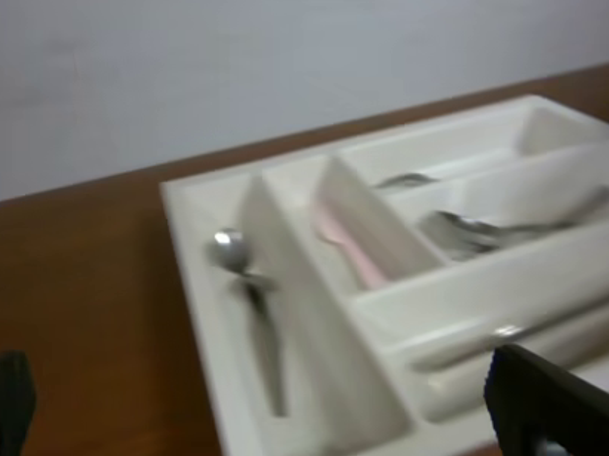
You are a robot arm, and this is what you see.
the utensil @ 230,245 side-to-side offset ... Left by 30 mm
gripper advance to level with the utensil @ 230,245 ... 299 mm
